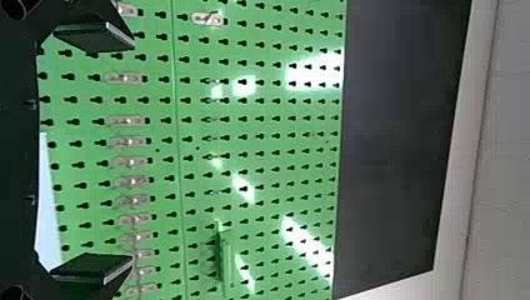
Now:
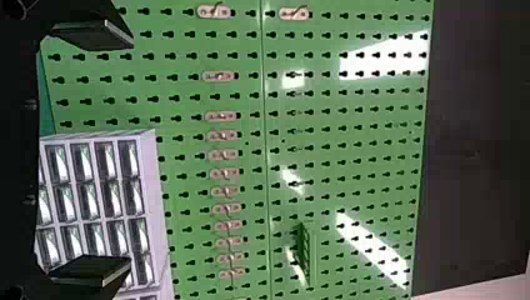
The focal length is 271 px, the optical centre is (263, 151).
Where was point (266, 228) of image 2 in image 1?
[181, 238]
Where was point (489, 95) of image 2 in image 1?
[399, 109]
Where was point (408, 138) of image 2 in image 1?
[325, 147]
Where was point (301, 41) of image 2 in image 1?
[216, 47]
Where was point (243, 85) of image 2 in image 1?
[152, 89]
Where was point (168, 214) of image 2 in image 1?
[63, 228]
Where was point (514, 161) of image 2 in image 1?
[421, 170]
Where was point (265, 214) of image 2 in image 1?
[179, 224]
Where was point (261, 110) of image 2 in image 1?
[173, 116]
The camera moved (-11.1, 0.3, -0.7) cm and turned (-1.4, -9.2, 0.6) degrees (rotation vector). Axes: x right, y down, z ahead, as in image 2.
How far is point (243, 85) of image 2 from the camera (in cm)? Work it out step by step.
In image 1: (152, 89)
Lens distortion: small
With the camera's turn undone = (152, 89) rotated by (1.4, 9.2, -0.6) degrees = (199, 86)
Shift in x = 199 − 243 = -44 px
Pixels from centre = 199 − 263 = -64 px
Depth = (focal length × move right − pixels from centre × move ahead) ÷ shift = (271 × (-11.1) − (-64) × (-0.7)) ÷ (-44) = (-3008.1 − 44.8) ÷ (-44) = -3052.9 ÷ (-44) = 69.4 cm
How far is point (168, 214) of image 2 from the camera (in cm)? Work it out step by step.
In image 1: (63, 228)
Lens distortion: small
With the camera's turn undone = (63, 228) rotated by (1.4, 9.2, -0.6) degrees = (125, 216)
Shift in x = 125 − 168 = -43 px
Pixels from centre = 125 − 263 = -138 px
Depth = (focal length × move right − pixels from centre × move ahead) ÷ shift = (271 × (-11.1) − (-138) × (-0.7)) ÷ (-43) = (-3008.1 − 96.6) ÷ (-43) = -3104.7 ÷ (-43) = 72.2 cm
